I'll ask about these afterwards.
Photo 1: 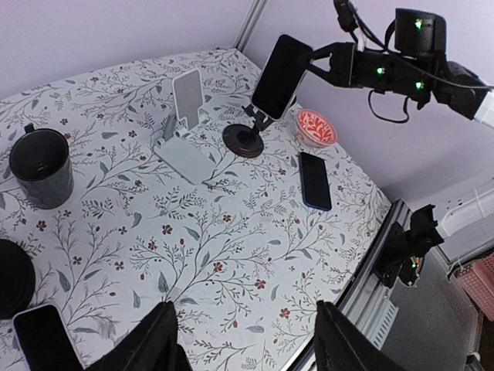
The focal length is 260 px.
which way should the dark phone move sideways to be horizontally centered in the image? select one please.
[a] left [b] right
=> [b] right
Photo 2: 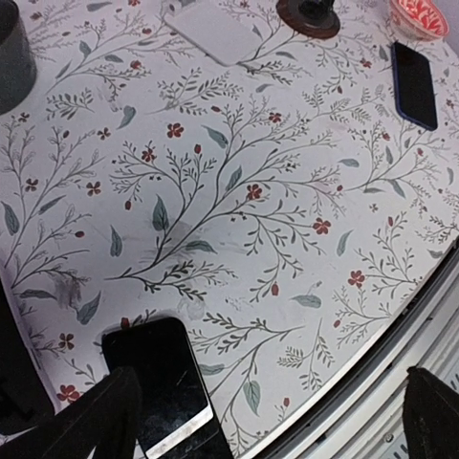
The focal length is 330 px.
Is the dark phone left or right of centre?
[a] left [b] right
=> [a] left
